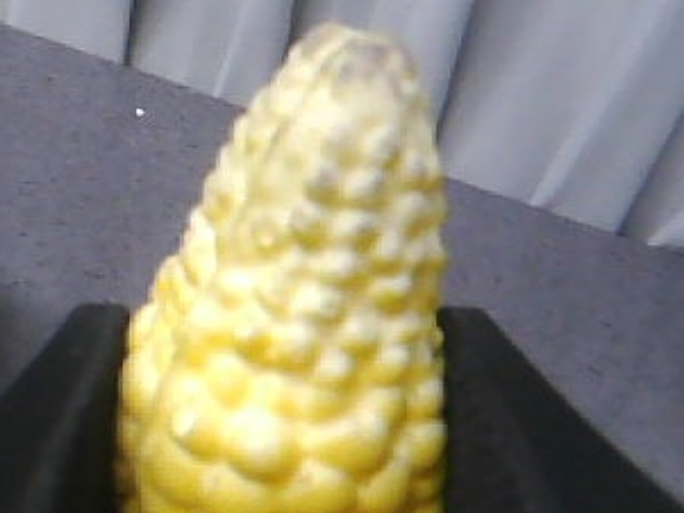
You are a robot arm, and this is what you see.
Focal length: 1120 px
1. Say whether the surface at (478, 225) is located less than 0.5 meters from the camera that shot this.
No
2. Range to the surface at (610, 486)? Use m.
About 0.087 meters
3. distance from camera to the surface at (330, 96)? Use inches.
About 4.0 inches
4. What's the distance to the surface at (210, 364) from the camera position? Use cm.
About 10.2 centimeters
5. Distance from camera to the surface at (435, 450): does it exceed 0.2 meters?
No
